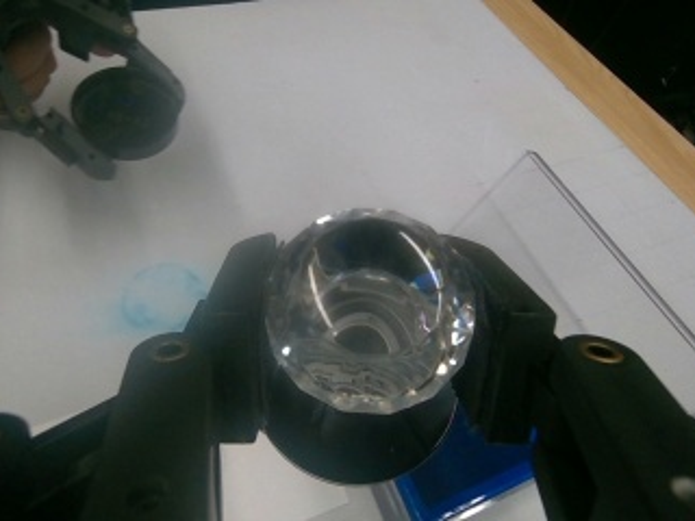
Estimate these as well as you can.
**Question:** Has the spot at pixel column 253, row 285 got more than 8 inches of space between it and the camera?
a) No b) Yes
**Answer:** a)

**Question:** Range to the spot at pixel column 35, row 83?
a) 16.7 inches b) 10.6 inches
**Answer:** b)

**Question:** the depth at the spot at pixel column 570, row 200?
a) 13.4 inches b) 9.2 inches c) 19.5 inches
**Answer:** b)

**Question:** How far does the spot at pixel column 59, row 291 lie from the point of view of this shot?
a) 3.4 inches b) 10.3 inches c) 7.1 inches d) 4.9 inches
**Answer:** b)

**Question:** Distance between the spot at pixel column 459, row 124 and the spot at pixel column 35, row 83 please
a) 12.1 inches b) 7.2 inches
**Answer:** a)

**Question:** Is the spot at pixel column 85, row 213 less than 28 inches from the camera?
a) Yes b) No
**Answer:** a)

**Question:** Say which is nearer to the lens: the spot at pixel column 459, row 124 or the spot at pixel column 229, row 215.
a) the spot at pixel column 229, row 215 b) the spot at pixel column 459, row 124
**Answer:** a)

